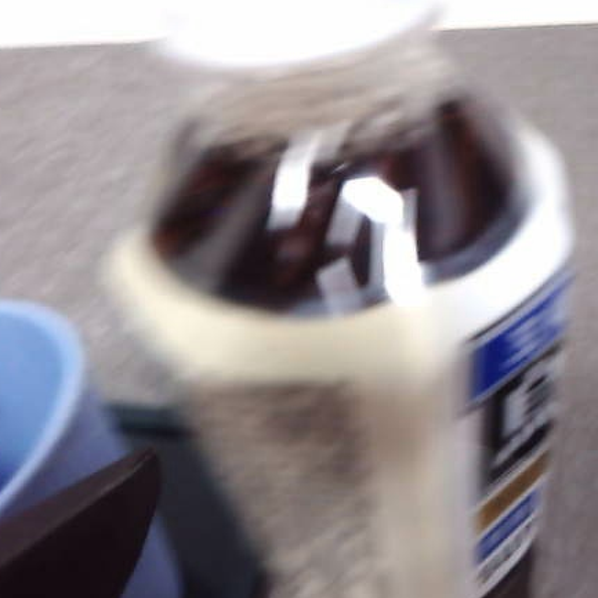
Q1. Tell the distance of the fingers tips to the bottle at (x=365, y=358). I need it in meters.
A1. 0.064 m

